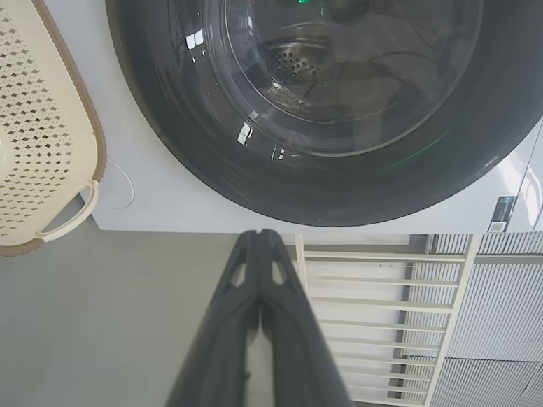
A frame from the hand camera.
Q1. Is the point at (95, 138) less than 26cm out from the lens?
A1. No.

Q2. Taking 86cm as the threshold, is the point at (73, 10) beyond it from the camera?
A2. No.

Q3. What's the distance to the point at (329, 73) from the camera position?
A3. Approximately 41.0cm.

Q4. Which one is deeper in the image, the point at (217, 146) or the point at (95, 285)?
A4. The point at (95, 285).

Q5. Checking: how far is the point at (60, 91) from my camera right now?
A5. Approximately 41.2cm.

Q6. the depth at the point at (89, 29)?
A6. Approximately 38.2cm.

